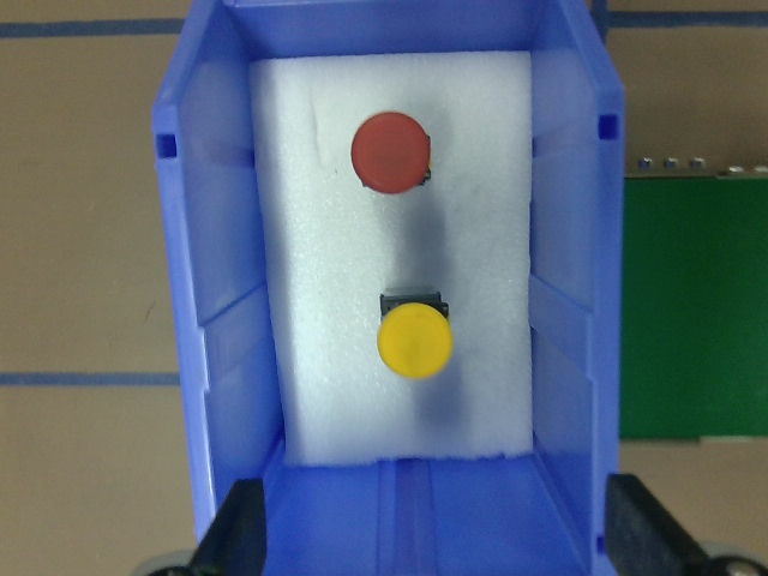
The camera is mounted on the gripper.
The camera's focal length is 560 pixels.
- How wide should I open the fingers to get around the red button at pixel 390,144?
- approx. 4 cm
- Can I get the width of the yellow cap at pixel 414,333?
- approx. 4 cm
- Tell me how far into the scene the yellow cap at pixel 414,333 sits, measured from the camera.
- approx. 28 cm
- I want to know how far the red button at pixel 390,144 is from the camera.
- approx. 26 cm
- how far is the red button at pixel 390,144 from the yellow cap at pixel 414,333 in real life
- approx. 9 cm
